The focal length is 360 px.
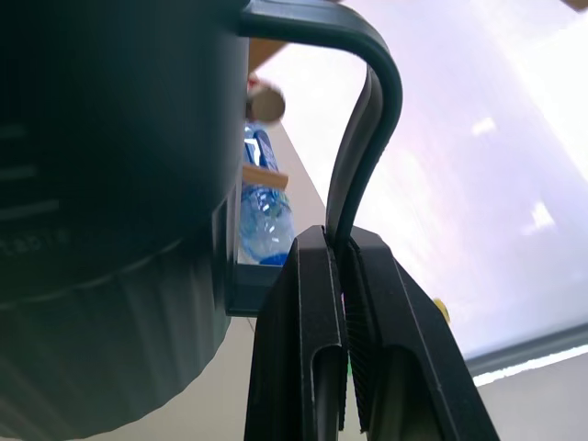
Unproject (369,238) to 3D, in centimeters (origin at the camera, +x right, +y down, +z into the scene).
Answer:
(1.8, 0.4, 8.0)

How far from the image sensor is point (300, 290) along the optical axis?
6.6 centimetres

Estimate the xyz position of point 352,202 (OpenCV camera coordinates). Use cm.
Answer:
(1.3, -0.4, 7.5)

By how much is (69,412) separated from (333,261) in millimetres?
78

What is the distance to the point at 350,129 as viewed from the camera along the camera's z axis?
0.245 feet

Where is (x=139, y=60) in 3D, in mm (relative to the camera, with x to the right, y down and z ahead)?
(-26, -28, 62)

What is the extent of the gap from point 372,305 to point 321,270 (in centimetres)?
1.2

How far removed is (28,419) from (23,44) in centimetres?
8.6

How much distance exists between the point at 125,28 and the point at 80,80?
0.037ft

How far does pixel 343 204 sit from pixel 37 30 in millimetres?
58

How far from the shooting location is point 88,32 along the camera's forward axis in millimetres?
55

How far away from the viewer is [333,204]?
0.080 metres

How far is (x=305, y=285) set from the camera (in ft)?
0.220

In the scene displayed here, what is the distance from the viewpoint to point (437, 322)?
6.3cm

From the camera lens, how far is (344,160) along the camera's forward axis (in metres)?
0.075

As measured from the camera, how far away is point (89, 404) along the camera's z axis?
92mm

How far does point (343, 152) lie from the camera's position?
7.7 cm
